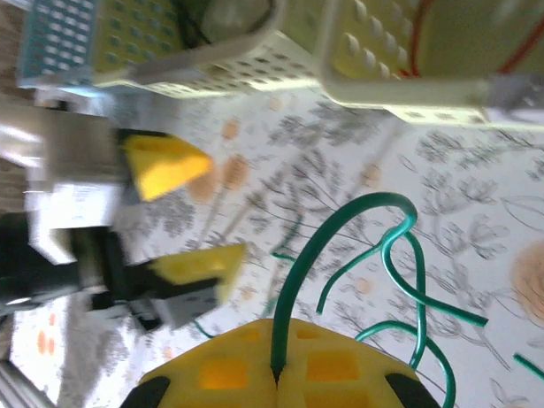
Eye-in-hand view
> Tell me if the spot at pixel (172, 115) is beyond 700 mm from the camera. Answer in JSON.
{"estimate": false}
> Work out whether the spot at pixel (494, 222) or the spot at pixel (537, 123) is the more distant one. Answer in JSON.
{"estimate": "spot at pixel (494, 222)"}
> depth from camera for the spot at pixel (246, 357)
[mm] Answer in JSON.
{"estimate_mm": 70}
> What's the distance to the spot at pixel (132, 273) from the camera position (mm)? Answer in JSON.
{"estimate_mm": 189}
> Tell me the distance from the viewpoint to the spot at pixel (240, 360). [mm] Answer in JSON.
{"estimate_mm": 70}
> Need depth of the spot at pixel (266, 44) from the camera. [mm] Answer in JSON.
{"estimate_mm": 162}
